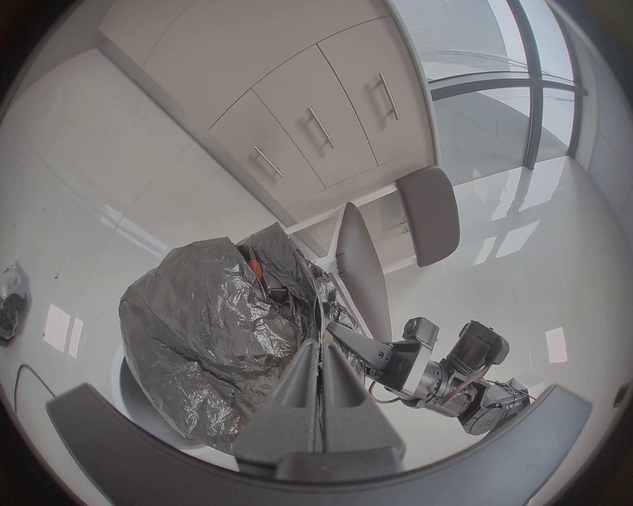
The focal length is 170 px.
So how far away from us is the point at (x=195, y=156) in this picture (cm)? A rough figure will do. Approximately 51 centimeters
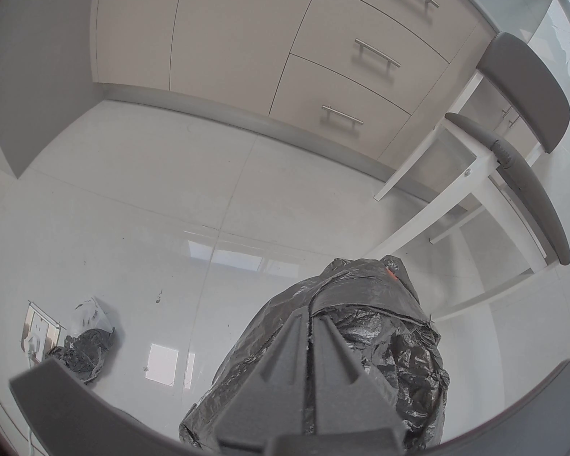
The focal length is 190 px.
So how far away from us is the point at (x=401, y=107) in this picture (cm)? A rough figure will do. Approximately 47 centimeters
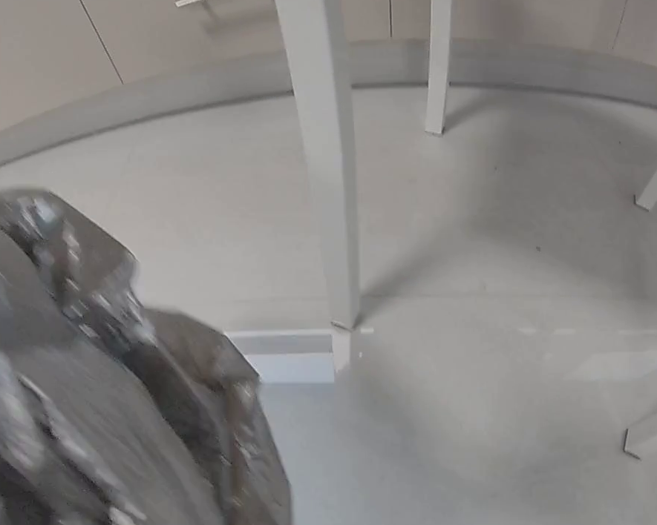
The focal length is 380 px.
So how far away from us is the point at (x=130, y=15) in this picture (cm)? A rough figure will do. Approximately 52 centimeters
